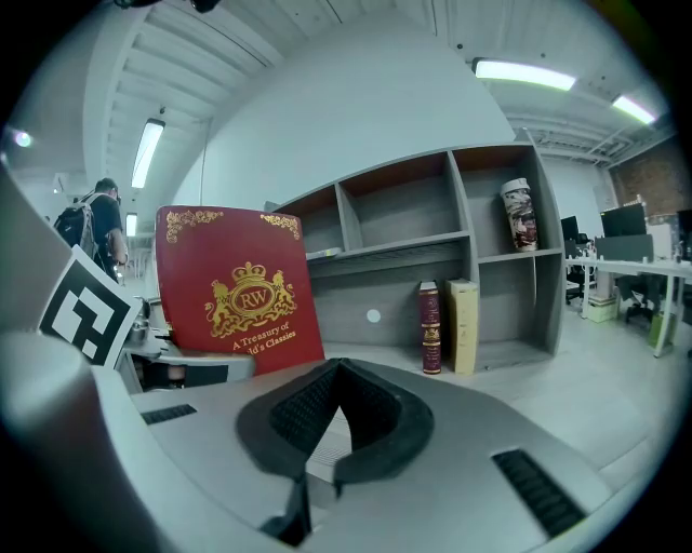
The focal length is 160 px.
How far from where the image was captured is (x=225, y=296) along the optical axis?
140 millimetres

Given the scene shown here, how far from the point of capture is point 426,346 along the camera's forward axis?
0.352 metres

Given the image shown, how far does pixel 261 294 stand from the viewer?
0.170m

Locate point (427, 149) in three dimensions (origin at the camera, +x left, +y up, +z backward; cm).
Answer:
(-28.3, 43.9, -44.1)

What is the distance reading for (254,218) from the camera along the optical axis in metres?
0.170

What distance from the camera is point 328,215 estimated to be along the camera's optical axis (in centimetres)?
59.6

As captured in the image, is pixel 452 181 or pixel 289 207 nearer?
pixel 452 181

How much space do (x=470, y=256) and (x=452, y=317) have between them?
0.156m

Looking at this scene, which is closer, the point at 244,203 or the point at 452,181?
the point at 452,181

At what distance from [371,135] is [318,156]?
0.237 meters

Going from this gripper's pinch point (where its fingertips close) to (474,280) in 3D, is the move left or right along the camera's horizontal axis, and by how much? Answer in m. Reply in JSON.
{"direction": "right", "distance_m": 0.301}

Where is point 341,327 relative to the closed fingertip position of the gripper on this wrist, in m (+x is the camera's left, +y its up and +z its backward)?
(0.009, -0.148, -0.524)

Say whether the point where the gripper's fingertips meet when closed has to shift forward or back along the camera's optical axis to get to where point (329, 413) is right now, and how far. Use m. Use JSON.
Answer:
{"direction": "back", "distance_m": 0.018}

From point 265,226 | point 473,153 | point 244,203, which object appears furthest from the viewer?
point 244,203

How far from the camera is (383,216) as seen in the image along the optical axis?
51.3 cm

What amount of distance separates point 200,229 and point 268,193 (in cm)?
75.8

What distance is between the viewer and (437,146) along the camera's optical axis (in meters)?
0.427

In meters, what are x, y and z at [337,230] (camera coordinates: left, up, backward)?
(0.027, 0.172, -0.588)

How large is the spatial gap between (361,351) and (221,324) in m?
0.501

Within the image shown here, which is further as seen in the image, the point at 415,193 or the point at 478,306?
the point at 415,193

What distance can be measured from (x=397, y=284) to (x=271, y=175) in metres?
0.793

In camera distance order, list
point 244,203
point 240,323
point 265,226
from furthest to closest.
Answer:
point 244,203, point 265,226, point 240,323

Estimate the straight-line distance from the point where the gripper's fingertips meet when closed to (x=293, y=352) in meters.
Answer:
0.111

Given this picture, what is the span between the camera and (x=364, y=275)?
569mm

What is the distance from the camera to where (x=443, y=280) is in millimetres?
459

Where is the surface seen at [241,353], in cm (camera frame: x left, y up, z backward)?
(10.6, -7.8, -14.2)

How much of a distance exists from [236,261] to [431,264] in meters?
0.496
